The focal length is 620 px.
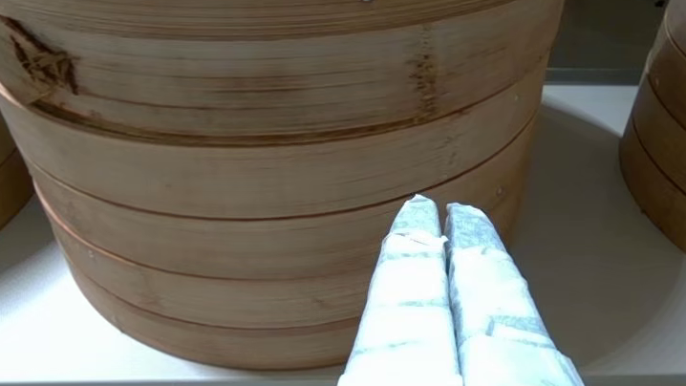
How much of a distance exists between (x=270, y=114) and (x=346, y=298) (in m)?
0.090

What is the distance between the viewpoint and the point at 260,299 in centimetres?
24.5

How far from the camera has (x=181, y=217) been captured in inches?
8.69

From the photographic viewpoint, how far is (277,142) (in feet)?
0.656

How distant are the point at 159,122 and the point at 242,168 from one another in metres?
0.029

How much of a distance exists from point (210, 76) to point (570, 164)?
0.869 feet

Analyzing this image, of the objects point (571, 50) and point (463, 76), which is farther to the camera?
point (571, 50)

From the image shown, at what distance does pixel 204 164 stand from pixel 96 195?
47 mm

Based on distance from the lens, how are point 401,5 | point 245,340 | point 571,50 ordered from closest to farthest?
point 401,5, point 245,340, point 571,50

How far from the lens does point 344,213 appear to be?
0.727 ft

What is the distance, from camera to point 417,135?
8.31 inches

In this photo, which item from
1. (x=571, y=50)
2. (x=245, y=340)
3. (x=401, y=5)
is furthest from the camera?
(x=571, y=50)

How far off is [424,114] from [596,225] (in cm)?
18.3

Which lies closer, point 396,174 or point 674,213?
point 396,174

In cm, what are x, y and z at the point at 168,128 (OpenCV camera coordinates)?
(-5.3, -2.0, 19.8)

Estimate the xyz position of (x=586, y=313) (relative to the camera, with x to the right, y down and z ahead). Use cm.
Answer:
(12.1, 6.0, 29.8)

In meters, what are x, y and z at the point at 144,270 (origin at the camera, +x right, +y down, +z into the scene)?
(-0.077, 0.031, 0.246)

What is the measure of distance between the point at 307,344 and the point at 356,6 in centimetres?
14.7

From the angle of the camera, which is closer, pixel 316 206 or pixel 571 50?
pixel 316 206

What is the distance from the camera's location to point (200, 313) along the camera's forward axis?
254 mm

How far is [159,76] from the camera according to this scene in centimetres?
18.7

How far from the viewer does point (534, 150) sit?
393 millimetres

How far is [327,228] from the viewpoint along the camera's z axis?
22.4cm
